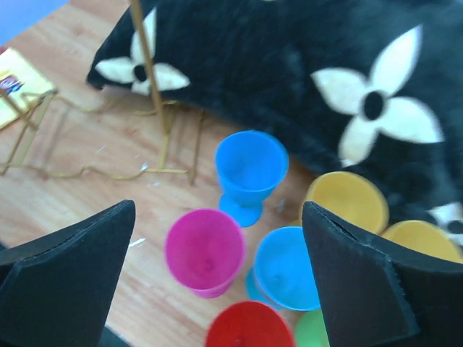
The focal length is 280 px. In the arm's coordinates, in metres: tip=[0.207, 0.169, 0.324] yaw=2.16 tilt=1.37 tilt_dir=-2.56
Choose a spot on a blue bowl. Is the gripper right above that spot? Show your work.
Blue bowl: at (251, 159)
Spot straight below the gripper: (215, 285)
Gap right in the picture ≈ 0.045 m
Gap up in the picture ≈ 0.148 m
Picture right, in the arm's axes = (cos(yaw), sin(yaw)) = (cos(2.16), sin(2.16)) = (-0.556, 0.831)
Picture up, in the arm's axes = (-sin(yaw), cos(yaw)) = (-0.831, -0.556)
Move = gap right × picture right + gap up × picture up = 0.045 × (-0.556, 0.831) + 0.148 × (-0.831, -0.556) = (-0.148, -0.045) m
Goal = tip + move = (0.207, 0.169) + (-0.148, -0.045) = (0.059, 0.124) m
Length of the move = √((-0.148)² + (-0.045)²) = 0.155 m
Lined up (within 0.02 m)? 0.155 ≥ 0.02, so no
